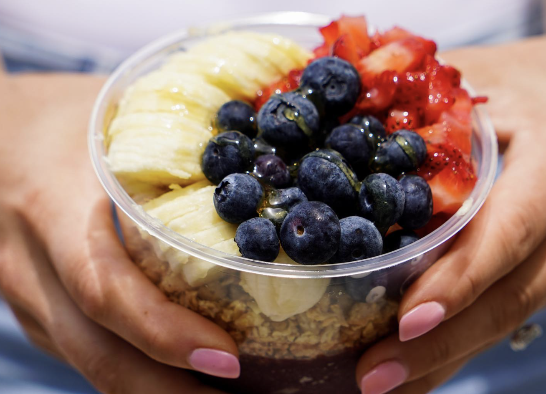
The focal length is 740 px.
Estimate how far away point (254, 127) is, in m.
0.229
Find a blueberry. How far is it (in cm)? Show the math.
Position in the image: (329, 180)
Endpoints: (305, 155), (355, 209)
Size in the image = sqrt((355 - 305)^2 + (209 - 155)^2) = 74 px
Physical size: about 2.1 cm
Distance = focal length * physical size / size in the image = 740 * 2.1 / 74 = 21.0 cm
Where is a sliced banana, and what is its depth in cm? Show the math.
Position in the image: (283, 294)
Endpoints: (245, 291), (322, 296)
Size in the image = sqrt((322 - 245)^2 + (296 - 291)^2) = 77 px
Physical size: about 2.1 cm
Distance = focal length * physical size / size in the image = 740 * 2.1 / 77 = 20.2 cm
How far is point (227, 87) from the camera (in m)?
0.239
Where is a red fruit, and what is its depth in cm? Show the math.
Position in the image: (393, 58)
Endpoints: (357, 67), (425, 49)
Size in the image = sqrt((425 - 357)^2 + (67 - 49)^2) = 70 px
Physical size: about 2.3 cm
Distance = focal length * physical size / size in the image = 740 * 2.3 / 70 = 24.3 cm
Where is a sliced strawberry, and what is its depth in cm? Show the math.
Position in the image: (447, 177)
Endpoints: (441, 144), (454, 212)
Size in the image = sqrt((454 - 441)^2 + (212 - 144)^2) = 69 px
Physical size: about 2.1 cm
Distance = focal length * physical size / size in the image = 740 * 2.1 / 69 = 22.5 cm
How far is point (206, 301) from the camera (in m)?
0.210
